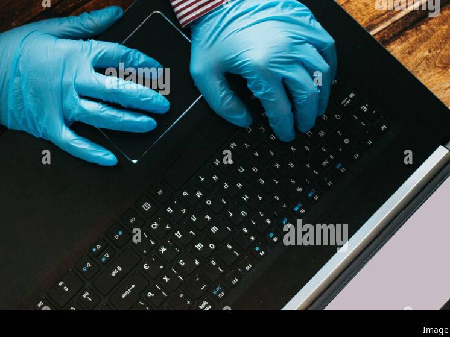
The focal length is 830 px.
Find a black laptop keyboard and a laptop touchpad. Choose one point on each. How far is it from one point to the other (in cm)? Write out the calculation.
Black laptop keyboard: pixel (220, 216), depth ≈ 61.6 cm
Laptop touchpad: pixel (165, 82), depth ≈ 64.0 cm
Gap across the image ≈ 10.8 cm
Depth gap = 64.0 − 61.6 = 2.4 cm
Total distance = √(gap across the image² + depth gap²) = √(10.8² + 2.4²) = 11.1 cm
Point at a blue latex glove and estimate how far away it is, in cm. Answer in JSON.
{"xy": [71, 82], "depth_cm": 64.9}
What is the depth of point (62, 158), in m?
0.64
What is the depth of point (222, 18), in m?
0.64
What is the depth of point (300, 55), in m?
0.62
